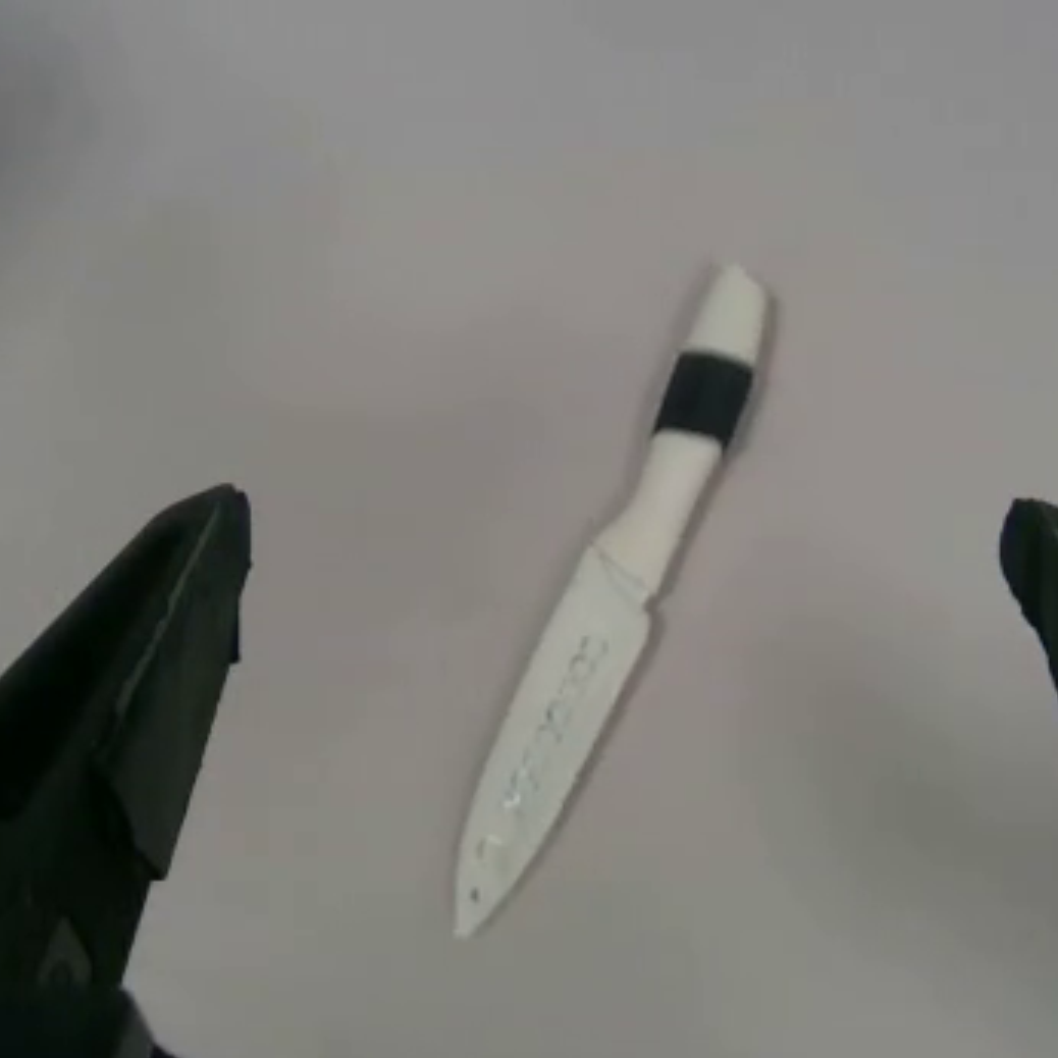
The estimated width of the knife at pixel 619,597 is three centimetres.
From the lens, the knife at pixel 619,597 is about thirty-one centimetres away.
